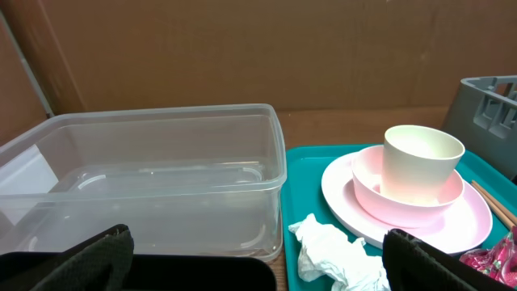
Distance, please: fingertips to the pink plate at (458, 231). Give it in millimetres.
The pink plate sits 286 millimeters from the gripper's fingertips.
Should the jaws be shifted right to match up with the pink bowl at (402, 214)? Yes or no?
Yes
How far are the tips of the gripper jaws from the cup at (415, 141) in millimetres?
The cup is located 274 millimeters from the end effector's fingertips.
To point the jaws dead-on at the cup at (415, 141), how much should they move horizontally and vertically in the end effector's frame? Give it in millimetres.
In the end effector's frame, pointing the fingers straight at the cup at (415, 141) calls for a shift of 179 millimeters right and 54 millimeters down.
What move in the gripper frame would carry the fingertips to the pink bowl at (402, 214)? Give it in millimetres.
The fingertips will meet the pink bowl at (402, 214) after a gripper-frame move of 154 millimeters right, 116 millimeters down and 148 millimeters forward.
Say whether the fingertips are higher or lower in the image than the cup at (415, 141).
In the image, the fingertips appear lower than the cup at (415, 141).
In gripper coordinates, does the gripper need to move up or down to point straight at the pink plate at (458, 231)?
In the gripper frame, pointing straight at the pink plate at (458, 231) requires the gripper to move down.
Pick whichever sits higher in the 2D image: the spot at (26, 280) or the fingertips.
In the 2D image, the fingertips appear higher than the spot at (26, 280).
